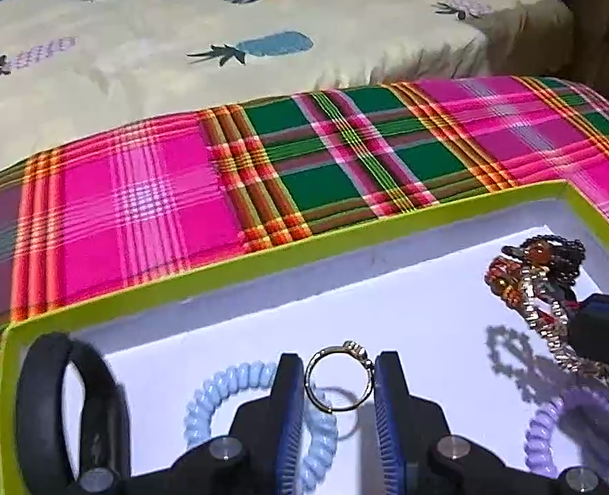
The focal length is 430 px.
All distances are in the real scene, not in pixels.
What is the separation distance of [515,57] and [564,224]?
704 mm

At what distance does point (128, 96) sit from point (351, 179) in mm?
335

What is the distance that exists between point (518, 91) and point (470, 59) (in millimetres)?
352

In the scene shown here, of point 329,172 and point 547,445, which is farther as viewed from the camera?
point 329,172

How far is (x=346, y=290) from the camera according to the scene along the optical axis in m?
0.187

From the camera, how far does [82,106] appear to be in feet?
1.417

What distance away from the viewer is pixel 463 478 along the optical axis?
67 millimetres

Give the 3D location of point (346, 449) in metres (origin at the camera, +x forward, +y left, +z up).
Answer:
(0.141, -0.014, -0.073)

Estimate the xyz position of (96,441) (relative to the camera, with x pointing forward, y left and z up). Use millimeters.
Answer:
(128, 75, -68)

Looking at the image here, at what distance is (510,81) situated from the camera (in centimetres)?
34.3

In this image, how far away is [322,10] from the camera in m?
0.667

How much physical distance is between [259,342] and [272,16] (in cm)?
63.0

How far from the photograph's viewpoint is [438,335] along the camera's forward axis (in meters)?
0.173

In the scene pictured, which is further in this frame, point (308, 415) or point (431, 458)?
point (308, 415)

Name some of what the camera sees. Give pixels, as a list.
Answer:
- lilac coil band [584,435]
- pale-blue coil band [231,392]
- thin gold ring [340,386]
- black strap [64,416]

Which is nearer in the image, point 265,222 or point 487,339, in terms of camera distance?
point 487,339

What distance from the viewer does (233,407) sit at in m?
0.150

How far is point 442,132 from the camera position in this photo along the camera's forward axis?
0.277m
